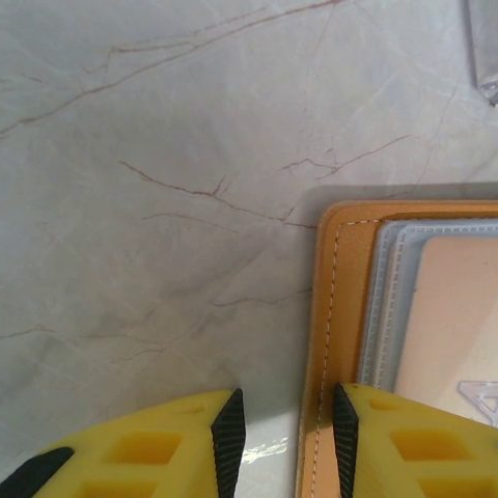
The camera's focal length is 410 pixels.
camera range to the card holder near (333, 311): 3 inches.
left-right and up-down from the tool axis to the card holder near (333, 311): Right by 0 inches, then up by 1 inch.
